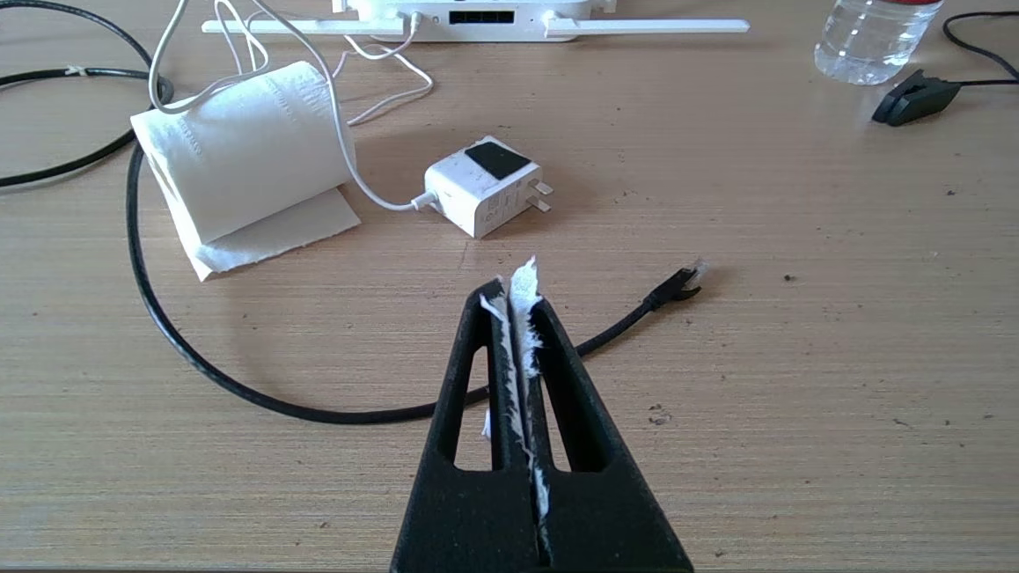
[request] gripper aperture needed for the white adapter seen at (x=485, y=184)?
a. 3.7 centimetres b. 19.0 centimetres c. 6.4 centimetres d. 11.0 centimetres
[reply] c. 6.4 centimetres
